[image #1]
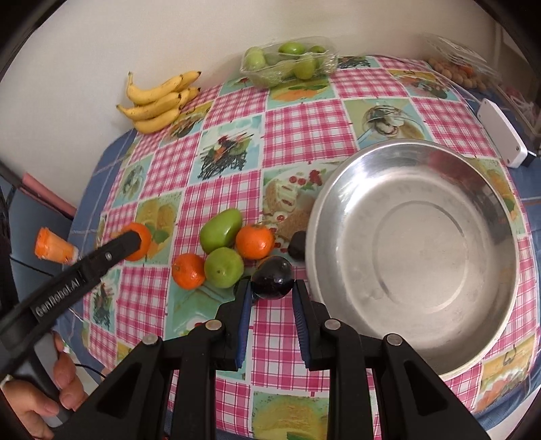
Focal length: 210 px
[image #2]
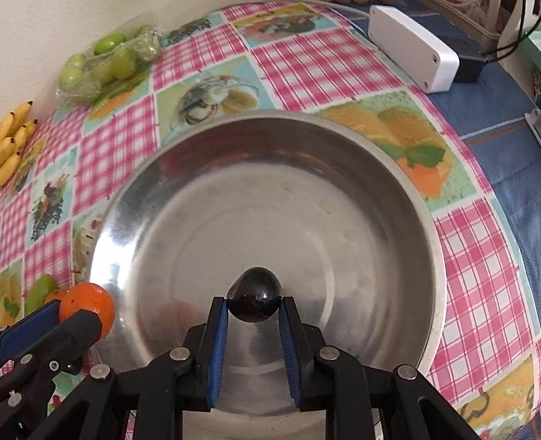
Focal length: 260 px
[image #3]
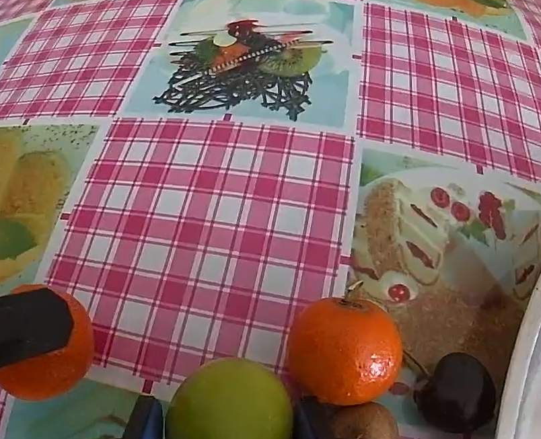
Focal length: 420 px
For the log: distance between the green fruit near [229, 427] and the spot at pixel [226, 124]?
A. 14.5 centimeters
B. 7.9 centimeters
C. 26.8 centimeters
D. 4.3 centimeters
A
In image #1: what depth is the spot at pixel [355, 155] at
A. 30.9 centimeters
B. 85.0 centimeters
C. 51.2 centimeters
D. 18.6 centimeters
D
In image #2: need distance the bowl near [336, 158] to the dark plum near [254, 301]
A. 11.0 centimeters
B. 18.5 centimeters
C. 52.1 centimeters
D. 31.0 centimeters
A
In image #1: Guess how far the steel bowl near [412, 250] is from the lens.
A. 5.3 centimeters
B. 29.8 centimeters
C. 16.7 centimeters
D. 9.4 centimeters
C
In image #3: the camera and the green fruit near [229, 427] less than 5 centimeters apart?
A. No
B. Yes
A
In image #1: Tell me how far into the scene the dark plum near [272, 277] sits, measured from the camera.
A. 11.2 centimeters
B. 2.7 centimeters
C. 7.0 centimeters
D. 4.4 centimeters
A
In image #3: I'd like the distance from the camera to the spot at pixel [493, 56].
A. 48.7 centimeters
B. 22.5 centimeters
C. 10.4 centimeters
B
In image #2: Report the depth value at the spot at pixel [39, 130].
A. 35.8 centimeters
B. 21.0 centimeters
A
